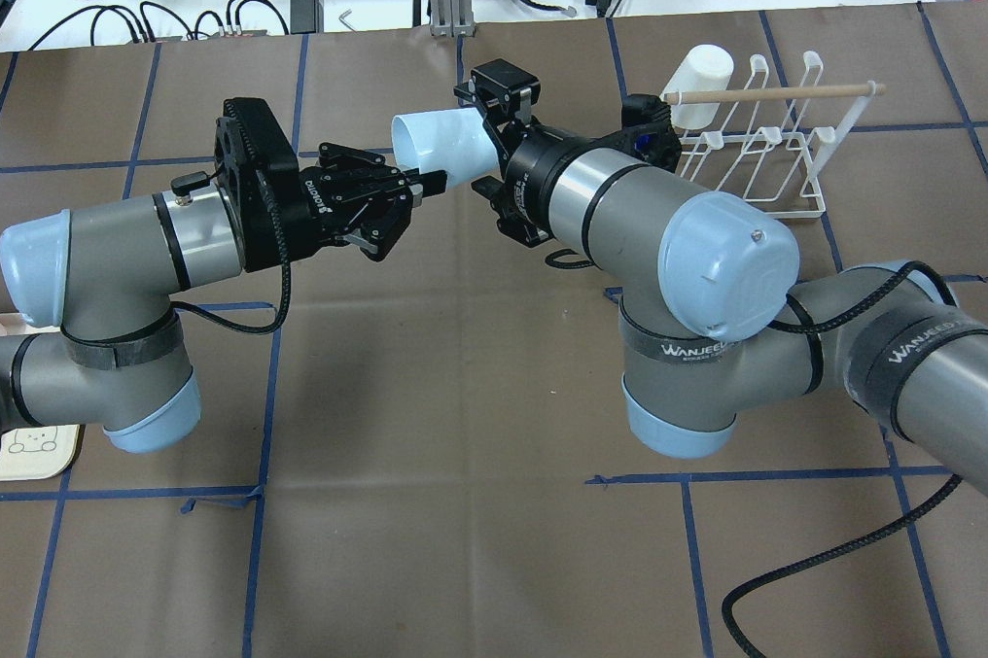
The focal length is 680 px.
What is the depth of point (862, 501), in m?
0.76
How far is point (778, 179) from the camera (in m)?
0.92
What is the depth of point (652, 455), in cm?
79.1
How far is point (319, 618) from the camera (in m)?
0.74
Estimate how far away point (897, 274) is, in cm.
45.8
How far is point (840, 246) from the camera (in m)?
0.89
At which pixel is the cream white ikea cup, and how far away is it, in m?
(706, 67), 0.817 m
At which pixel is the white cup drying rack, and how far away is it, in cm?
(806, 164), 92.3 cm
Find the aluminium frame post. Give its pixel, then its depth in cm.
(452, 17), 103.6 cm
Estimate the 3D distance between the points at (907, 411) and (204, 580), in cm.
69.7
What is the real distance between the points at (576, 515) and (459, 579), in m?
0.15
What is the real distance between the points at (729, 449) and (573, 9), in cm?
79.5
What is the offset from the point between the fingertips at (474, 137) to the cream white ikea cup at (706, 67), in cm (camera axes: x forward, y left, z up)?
19.6, -28.6, 13.3
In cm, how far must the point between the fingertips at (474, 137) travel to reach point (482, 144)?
2.1
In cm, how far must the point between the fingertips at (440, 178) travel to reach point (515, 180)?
11.1
